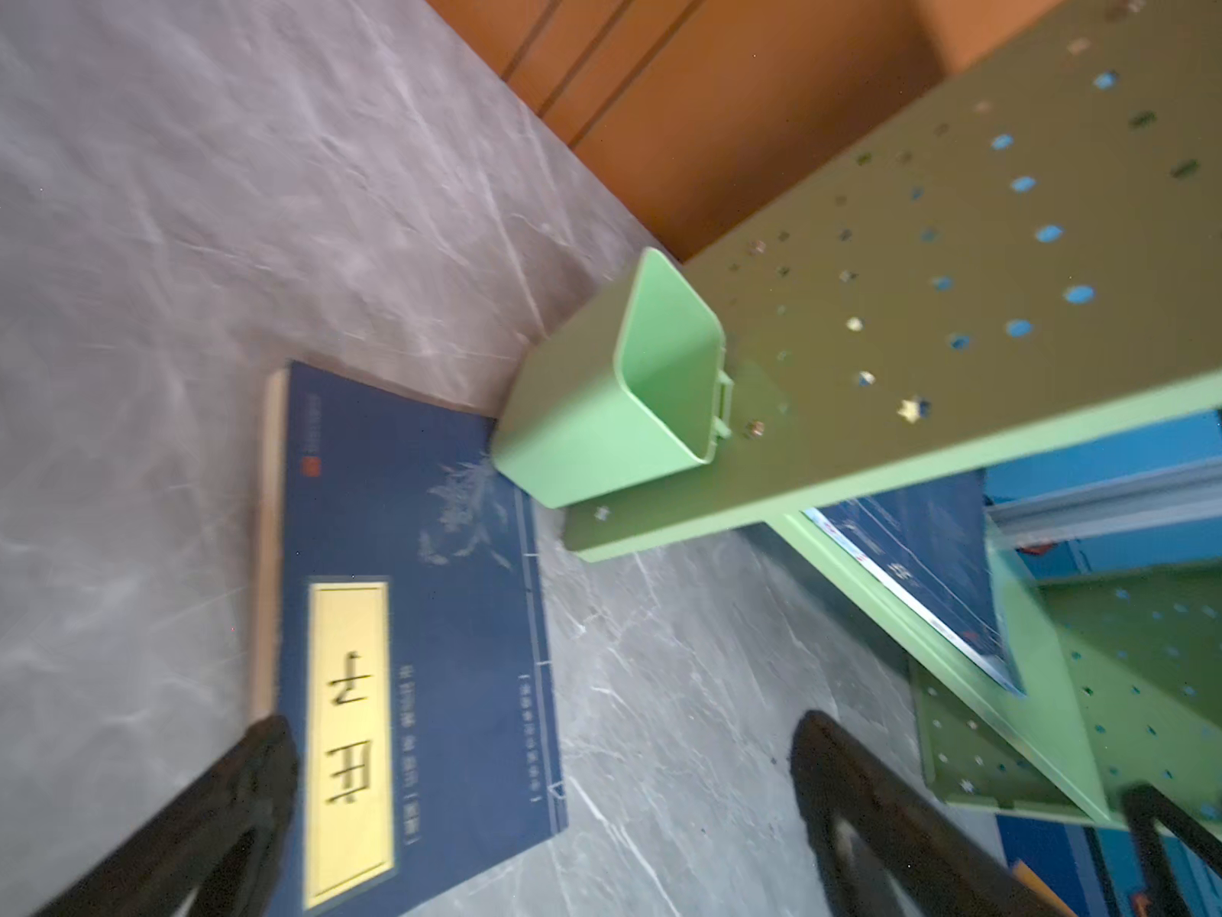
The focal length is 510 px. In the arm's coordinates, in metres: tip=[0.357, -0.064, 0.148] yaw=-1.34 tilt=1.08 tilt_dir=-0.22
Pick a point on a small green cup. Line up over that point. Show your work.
Small green cup: pixel (625, 398)
Spot straight below the gripper: (318, 734)
Offset right in the image ≈ 0.068 m
Offset up in the image ≈ 0.109 m
Image right, in the arm's axes = (cos(yaw), sin(yaw)) = (cos(-1.34), sin(-1.34)) = (0.229, -0.973)
Image up, in the arm's axes = (-sin(yaw), cos(yaw)) = (0.973, 0.229)
Move = offset right × image right + offset up × image up = 0.068 × (0.229, -0.973) + 0.109 × (0.973, 0.229) = (0.122, -0.041) m
New position = tip + move = (0.357, -0.064) + (0.122, -0.041) = (0.479, -0.105) m
Length of the move = √(0.122² + (-0.041)²) = 0.129 m
Already lined up (within 0.02 m)? 0.129 ≥ 0.02, so no
